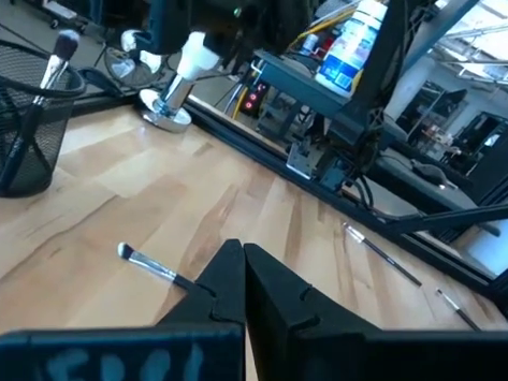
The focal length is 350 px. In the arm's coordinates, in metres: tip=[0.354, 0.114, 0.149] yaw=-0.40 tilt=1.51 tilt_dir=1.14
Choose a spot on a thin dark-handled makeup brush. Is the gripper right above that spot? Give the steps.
Thin dark-handled makeup brush: at (129, 253)
Going straight down, the gripper lands: below the image
Gap right in the image ≈ -0.032 m
Gap up in the image ≈ 0.152 m
Image right, in the arm's axes = (cos(yaw), sin(yaw)) = (cos(-0.40), sin(-0.40)) = (0.921, -0.389)
Image up, in the arm's axes = (-sin(yaw), cos(yaw)) = (0.389, 0.921)
Move = gap right · image right + gap up · image up = -0.032 · (0.921, -0.389) + 0.152 · (0.389, 0.921) = (0.030, 0.152) m
Target = tip + move = (0.354, 0.114) + (0.030, 0.152) = (0.384, 0.266) m
Distance to move = √(0.030² + 0.152²) = 0.155 m
Lined up (within 0.02 m)? 0.155 ≥ 0.02, so no
